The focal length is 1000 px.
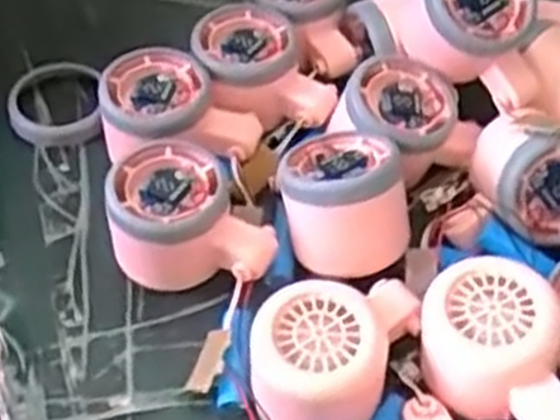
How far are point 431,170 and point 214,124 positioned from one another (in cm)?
11.9

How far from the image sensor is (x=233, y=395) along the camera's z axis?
452 millimetres

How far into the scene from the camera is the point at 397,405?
44.2 centimetres

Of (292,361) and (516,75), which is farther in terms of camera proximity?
(516,75)

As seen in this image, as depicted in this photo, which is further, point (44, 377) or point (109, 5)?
point (109, 5)

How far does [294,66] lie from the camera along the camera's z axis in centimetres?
53.6

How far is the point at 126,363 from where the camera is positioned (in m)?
0.48

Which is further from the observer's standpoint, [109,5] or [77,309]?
[109,5]

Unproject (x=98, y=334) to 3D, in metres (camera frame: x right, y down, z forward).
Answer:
(-0.087, 0.059, 0.483)

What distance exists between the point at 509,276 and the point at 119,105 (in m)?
0.22

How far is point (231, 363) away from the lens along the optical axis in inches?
17.91

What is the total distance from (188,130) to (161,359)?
116mm

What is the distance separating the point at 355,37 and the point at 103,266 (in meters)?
0.19

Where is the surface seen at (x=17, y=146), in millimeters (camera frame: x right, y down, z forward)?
(-145, -35, 553)

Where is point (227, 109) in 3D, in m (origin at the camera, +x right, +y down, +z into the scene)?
(-0.028, -0.053, 0.529)

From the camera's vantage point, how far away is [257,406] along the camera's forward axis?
1.474 ft

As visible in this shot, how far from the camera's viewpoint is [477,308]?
0.42 m

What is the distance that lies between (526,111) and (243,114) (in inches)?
5.78

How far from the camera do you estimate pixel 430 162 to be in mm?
515

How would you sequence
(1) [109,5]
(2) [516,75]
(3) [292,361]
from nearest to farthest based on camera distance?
(3) [292,361] → (2) [516,75] → (1) [109,5]

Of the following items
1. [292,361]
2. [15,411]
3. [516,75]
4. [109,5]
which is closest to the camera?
[292,361]

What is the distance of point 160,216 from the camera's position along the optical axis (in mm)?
468

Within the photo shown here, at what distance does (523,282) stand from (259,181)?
6.48 inches
